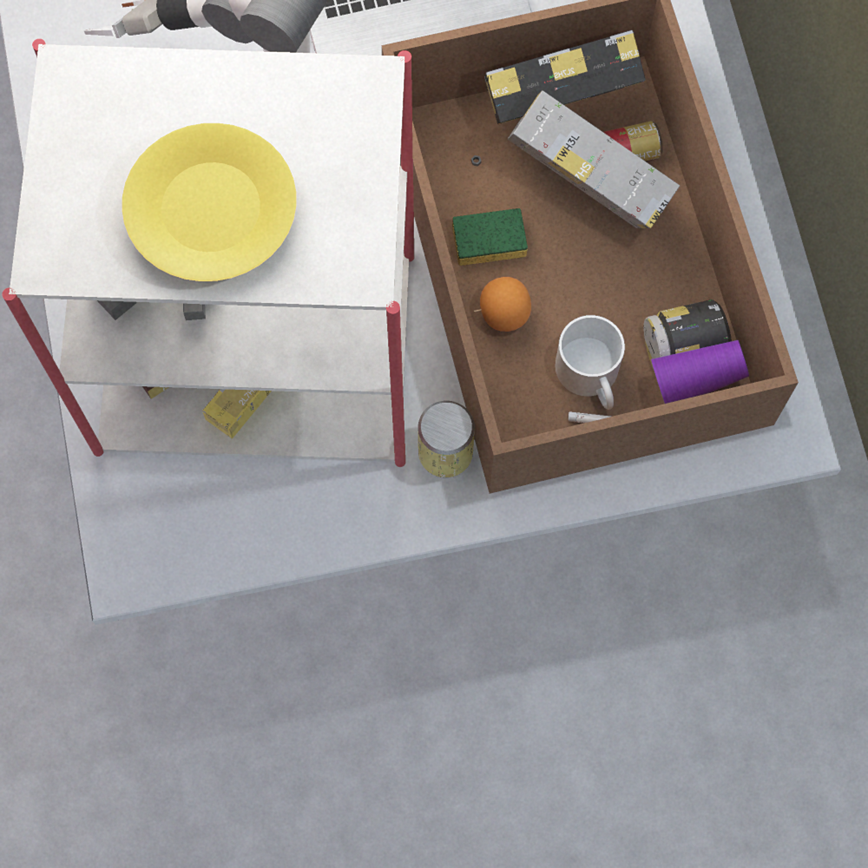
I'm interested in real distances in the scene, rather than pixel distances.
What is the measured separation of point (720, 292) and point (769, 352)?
19.5 centimetres

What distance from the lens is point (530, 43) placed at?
2.506 metres

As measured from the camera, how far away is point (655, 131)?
2.525 metres

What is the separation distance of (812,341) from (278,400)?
1.140 m

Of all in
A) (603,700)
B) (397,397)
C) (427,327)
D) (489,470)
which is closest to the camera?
(397,397)

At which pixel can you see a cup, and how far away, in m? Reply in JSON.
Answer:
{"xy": [700, 371], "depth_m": 2.341}

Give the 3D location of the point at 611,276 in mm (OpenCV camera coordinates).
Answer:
(248, -220, 2513)

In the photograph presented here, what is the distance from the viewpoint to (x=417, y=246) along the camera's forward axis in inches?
99.58

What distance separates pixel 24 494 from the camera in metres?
3.072

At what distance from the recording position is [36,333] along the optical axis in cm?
201.7

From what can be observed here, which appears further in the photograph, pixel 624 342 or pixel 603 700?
pixel 603 700

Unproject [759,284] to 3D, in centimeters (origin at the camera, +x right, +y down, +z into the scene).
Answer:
(42.1, -19.4, 232.9)

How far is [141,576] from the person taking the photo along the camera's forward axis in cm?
237.8

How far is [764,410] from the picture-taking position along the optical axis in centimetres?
237.0

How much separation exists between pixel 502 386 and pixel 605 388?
15.3cm

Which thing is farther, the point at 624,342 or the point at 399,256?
the point at 624,342

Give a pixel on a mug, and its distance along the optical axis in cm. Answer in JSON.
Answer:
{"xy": [590, 358], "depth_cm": 247.0}

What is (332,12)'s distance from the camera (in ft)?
8.636

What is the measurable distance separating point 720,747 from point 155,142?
1503mm
